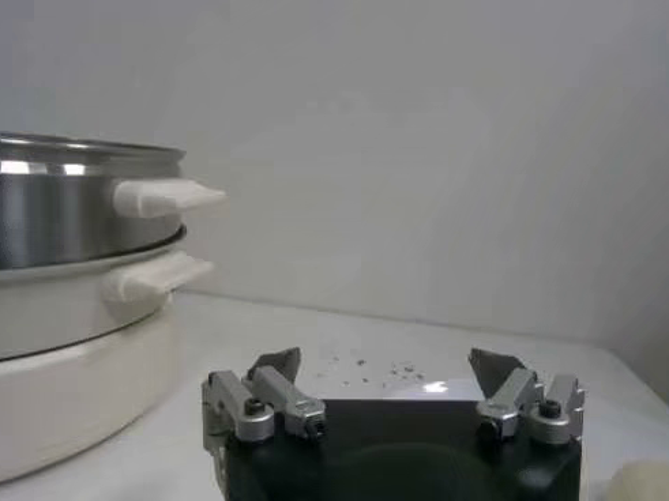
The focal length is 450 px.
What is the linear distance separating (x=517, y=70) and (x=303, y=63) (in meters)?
0.283

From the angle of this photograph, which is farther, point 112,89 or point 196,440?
point 112,89

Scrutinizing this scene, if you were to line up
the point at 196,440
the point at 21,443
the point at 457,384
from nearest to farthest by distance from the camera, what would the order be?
the point at 21,443, the point at 196,440, the point at 457,384

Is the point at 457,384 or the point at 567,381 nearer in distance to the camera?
the point at 567,381

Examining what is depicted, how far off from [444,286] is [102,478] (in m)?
0.454

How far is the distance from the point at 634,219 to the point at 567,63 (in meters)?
0.219

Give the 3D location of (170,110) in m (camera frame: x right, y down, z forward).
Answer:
(-0.236, -0.203, 0.665)

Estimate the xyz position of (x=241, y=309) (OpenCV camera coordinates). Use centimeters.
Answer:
(-13.0, 8.4, 64.6)

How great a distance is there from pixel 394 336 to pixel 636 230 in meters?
0.348

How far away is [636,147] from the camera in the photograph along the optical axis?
536 mm

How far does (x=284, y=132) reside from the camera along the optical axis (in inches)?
25.07

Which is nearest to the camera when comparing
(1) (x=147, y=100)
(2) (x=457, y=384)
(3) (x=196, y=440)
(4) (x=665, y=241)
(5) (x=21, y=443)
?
(5) (x=21, y=443)

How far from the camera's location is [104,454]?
336mm

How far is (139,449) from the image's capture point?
34.6 centimetres

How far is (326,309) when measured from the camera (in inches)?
26.37

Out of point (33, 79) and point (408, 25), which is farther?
point (33, 79)

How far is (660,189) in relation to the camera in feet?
1.771

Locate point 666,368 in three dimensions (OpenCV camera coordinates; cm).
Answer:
(46.1, 16.3, 58.1)

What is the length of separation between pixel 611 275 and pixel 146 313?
562 mm

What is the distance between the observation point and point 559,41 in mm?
533

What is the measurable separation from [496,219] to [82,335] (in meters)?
0.492

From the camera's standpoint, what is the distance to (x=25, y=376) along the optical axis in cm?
27.7

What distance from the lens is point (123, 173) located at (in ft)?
0.988
